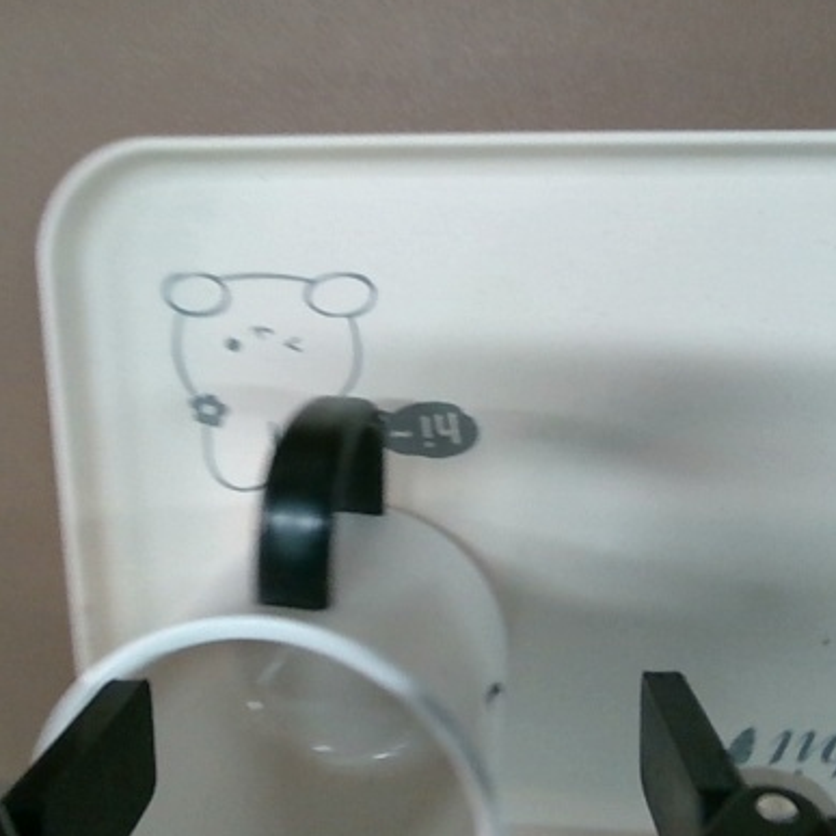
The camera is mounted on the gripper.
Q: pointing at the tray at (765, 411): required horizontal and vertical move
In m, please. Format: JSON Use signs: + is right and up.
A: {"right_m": 0.095, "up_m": 0.048}
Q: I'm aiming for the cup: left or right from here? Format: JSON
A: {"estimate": "left"}
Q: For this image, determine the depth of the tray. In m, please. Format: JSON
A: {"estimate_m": 0.226}
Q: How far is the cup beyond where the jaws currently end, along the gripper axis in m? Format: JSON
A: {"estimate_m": 0.080}
